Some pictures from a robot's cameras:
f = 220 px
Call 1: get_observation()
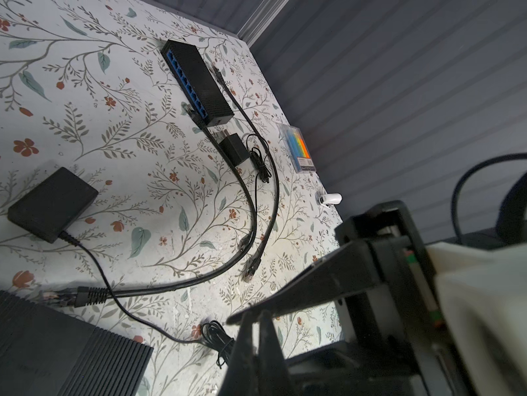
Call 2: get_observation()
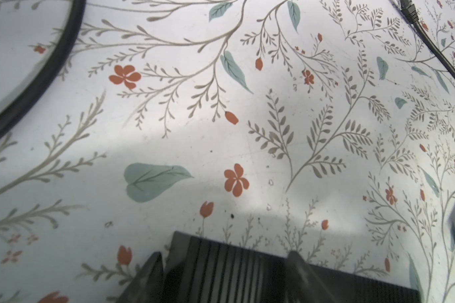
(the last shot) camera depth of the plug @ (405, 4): 29.1cm.
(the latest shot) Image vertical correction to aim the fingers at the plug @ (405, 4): Up.
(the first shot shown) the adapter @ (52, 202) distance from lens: 18.1cm.
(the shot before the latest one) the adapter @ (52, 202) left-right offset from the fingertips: 16.4cm to the left.
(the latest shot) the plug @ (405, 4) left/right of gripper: Right.
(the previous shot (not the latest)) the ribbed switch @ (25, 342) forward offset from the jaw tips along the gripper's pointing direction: 2.9cm.
